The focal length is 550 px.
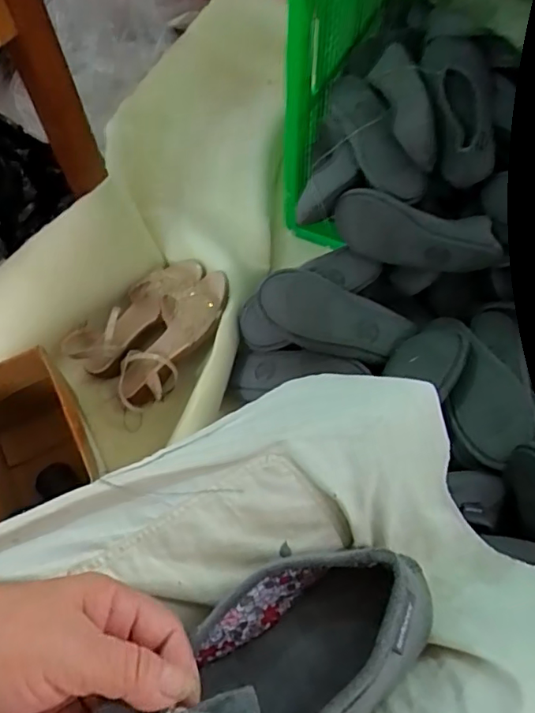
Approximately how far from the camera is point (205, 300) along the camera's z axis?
2.676 feet

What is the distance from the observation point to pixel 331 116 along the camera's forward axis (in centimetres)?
85.1

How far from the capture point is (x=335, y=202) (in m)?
0.789

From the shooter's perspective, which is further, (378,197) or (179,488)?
(378,197)

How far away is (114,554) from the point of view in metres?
0.329

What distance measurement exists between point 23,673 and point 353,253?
27.13 inches

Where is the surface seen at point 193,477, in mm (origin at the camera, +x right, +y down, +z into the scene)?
(-47, 77, 350)

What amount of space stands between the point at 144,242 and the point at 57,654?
71.3 cm

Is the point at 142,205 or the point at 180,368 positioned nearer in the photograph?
the point at 180,368

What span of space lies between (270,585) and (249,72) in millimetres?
1221

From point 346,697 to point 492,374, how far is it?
1.699 ft

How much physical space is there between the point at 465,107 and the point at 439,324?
0.302m

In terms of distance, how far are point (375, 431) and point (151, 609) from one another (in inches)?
6.92

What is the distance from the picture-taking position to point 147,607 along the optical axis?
27.2 centimetres

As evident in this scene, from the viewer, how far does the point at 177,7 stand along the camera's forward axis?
1317 mm

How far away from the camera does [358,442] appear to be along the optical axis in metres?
0.358

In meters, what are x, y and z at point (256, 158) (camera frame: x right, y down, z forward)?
(-0.019, -0.347, 0.964)

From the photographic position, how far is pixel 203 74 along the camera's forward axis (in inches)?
48.77

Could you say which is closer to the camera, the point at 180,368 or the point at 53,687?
the point at 53,687

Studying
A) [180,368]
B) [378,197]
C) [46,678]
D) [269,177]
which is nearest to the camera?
[46,678]

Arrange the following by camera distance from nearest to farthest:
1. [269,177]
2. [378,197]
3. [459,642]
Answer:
[459,642] → [378,197] → [269,177]

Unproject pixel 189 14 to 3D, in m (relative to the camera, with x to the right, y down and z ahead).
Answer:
(-0.187, -0.825, 1.323)

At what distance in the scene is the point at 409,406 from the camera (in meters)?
0.383
